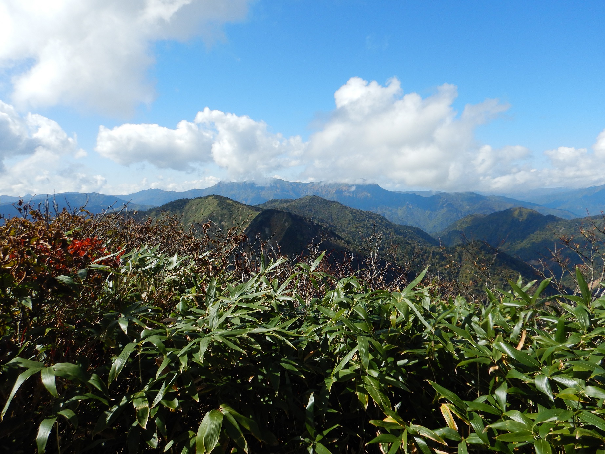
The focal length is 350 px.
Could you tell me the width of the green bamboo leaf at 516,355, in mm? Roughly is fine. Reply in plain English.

Just about 35 mm.

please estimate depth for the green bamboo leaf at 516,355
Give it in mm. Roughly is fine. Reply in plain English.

Around 1170 mm.

